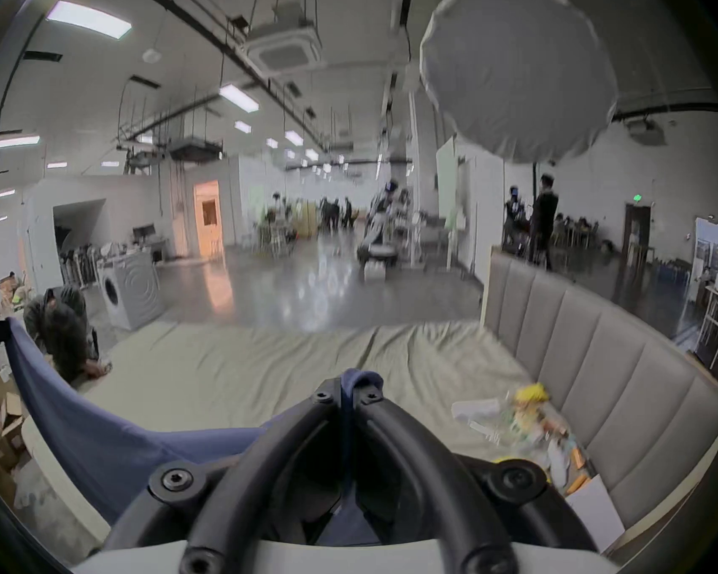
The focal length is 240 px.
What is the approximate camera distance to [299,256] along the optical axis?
5351mm

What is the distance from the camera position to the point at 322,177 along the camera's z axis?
269.46 inches

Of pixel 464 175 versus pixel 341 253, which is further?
pixel 341 253

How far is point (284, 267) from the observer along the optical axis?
449.5 cm

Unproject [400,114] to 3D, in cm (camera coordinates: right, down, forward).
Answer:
(131.4, -521.1, 597.3)

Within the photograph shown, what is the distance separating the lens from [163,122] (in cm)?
337.6

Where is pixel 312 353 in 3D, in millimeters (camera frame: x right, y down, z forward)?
(-187, 274, 942)

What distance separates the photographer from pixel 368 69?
469.2 centimetres

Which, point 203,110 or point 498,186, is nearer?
point 498,186

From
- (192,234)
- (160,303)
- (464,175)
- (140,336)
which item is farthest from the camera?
(192,234)

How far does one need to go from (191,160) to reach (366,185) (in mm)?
5586

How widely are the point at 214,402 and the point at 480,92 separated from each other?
1523 millimetres

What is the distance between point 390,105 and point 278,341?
7578 mm

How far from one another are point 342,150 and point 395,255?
16.213 feet

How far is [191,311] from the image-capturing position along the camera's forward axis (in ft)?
8.53

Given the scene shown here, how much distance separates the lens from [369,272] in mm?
3572

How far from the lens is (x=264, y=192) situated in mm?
6871

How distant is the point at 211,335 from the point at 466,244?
3692mm

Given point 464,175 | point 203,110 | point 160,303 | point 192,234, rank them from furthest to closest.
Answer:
point 192,234, point 203,110, point 464,175, point 160,303

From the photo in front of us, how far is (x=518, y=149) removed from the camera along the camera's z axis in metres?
0.81

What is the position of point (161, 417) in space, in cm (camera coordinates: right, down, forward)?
(-63.3, 43.3, 52.4)

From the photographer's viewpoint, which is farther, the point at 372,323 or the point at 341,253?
the point at 341,253

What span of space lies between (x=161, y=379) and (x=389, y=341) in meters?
0.98
